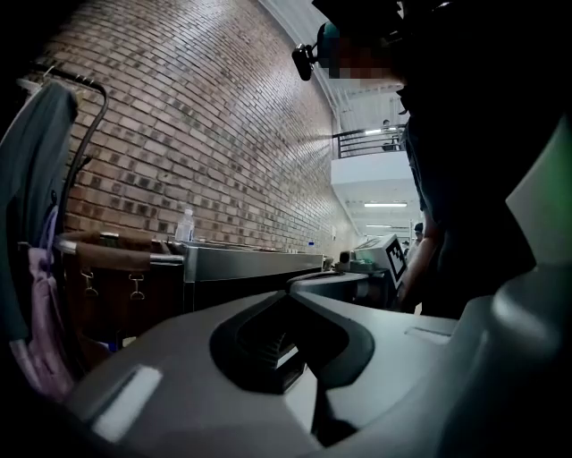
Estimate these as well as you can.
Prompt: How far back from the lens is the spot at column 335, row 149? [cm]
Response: 276.4 cm

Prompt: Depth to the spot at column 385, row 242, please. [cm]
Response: 16.2 cm

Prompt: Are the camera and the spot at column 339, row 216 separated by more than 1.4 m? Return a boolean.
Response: True

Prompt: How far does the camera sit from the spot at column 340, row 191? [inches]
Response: 113.5 in

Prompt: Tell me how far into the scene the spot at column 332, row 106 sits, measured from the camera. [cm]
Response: 286.5 cm

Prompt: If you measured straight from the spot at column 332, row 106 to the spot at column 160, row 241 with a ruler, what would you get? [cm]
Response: 457.9 cm

